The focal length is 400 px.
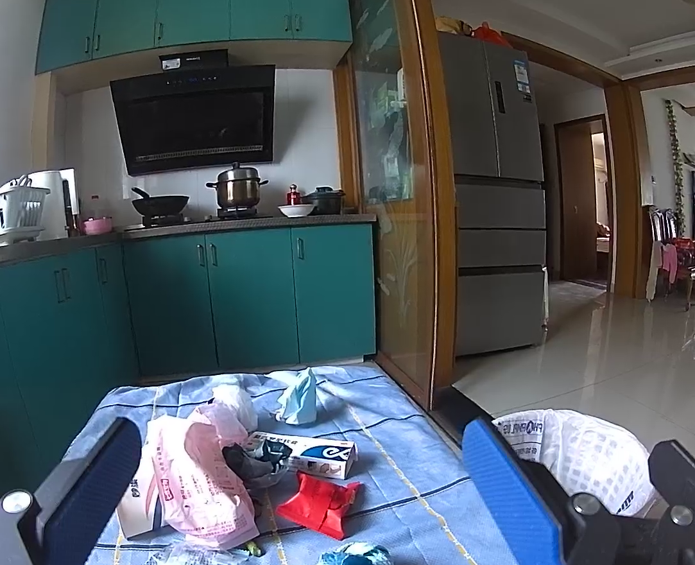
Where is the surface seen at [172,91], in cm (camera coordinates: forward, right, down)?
(181.7, -91.4, -105.9)

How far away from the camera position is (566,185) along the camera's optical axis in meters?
4.479

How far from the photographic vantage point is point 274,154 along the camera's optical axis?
93.53 inches

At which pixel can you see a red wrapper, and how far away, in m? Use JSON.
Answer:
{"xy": [317, 503], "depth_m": 0.343}

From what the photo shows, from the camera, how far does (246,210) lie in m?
2.082

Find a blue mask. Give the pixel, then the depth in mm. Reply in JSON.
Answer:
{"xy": [301, 402], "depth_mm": 543}

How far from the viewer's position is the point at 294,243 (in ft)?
6.421

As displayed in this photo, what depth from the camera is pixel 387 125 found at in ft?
5.985

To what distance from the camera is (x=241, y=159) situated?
7.463 feet

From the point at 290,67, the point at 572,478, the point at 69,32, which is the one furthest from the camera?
the point at 290,67

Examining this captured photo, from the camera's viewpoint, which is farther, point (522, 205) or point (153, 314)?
point (522, 205)

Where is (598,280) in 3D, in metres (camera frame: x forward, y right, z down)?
(4.424, 3.301, -0.086)

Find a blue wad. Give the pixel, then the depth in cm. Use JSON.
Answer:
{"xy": [355, 564], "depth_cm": 24.7}

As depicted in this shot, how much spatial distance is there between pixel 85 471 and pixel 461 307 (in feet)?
6.886

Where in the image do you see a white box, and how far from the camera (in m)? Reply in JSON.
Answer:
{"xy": [310, 453], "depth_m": 0.442}

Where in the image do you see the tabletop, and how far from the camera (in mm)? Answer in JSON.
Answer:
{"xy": [414, 538], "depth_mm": 319}

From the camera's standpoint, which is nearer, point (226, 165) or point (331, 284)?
point (331, 284)

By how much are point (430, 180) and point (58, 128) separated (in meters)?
2.132

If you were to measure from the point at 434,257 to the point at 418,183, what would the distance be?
0.320 metres

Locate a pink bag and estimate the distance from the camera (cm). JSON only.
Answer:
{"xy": [195, 486], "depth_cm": 31.3}

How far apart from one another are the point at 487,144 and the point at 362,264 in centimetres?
97.4

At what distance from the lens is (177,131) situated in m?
2.011

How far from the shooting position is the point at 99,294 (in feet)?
4.417
